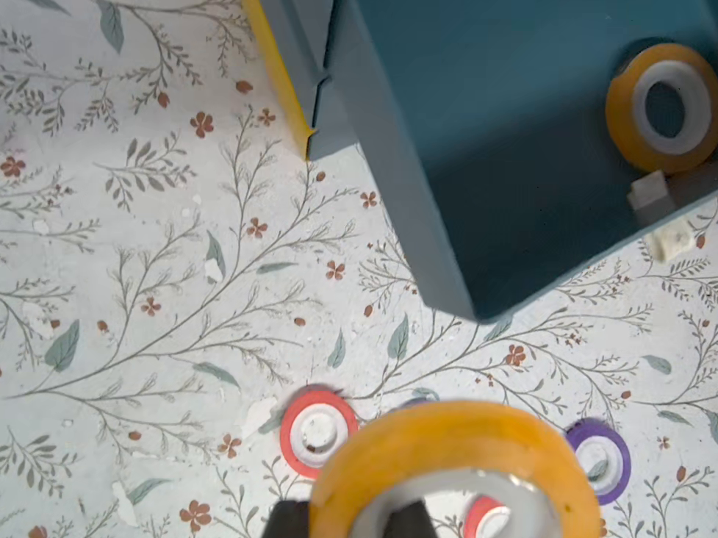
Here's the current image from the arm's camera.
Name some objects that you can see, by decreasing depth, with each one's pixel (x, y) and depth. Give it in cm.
- small white cube: [672, 239], 38.2 cm
- purple tape roll: [605, 456], 36.4 cm
- red tape roll: [309, 397], 33.8 cm

